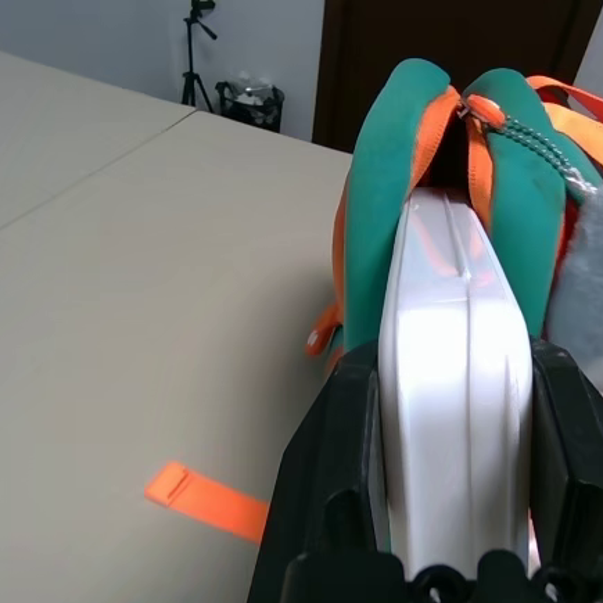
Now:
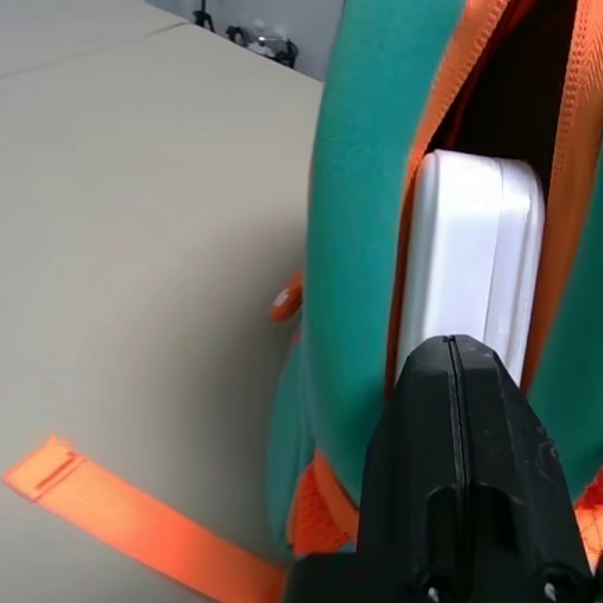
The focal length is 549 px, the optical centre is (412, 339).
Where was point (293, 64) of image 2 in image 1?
[280, 110]
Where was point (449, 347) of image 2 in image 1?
moved
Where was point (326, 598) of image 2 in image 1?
on the gripper
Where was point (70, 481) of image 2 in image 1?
[188, 490]
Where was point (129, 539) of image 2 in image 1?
[236, 525]
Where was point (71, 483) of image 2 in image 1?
[189, 491]
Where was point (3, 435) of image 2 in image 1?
[136, 464]
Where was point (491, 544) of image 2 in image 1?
on the gripper
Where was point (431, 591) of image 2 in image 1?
on the gripper
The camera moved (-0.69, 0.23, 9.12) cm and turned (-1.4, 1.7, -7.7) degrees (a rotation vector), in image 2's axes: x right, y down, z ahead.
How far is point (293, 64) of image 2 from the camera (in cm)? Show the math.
Same point in image 1: (280, 110)
Lens distortion: small
With the camera's turn undone = (280, 110) rotated by (1.4, -1.7, 7.7) degrees = (295, 75)
Parallax in y = 75 - 64 = 11 px
Pixels from centre = 75 - 339 = -264 px
Depth = (focal length × move down - pixels from centre × move ahead) / parallax = (549 × 0.23 - (-264) × 9.12) / 11 = (126.27 - (-2407.68)) / 11 = 2533.95 / 11 = 230.4 cm
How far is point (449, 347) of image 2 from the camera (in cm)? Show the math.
Same point in image 1: it moved, so can't triangulate
Estimated depth ≈ 10.6 cm
